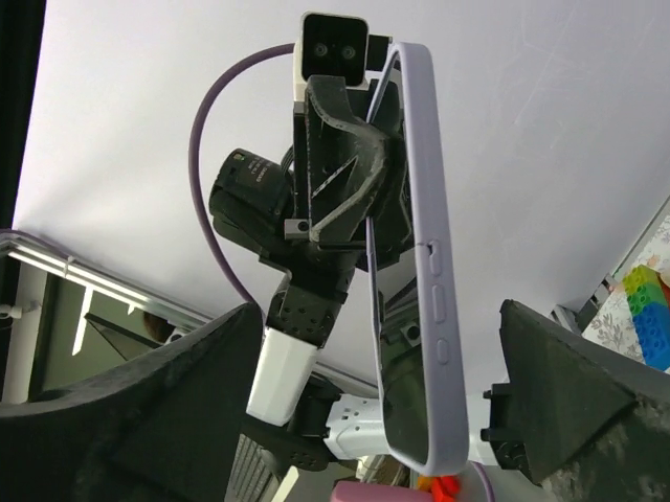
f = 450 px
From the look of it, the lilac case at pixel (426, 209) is 14.2 cm from the camera.
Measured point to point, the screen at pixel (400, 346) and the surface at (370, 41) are 22.1 cm apart.
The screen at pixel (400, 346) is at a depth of 15.3 cm.
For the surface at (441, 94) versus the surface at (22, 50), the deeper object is the surface at (22, 50).
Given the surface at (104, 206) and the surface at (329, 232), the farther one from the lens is the surface at (104, 206).
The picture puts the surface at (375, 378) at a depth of 84.2 cm.
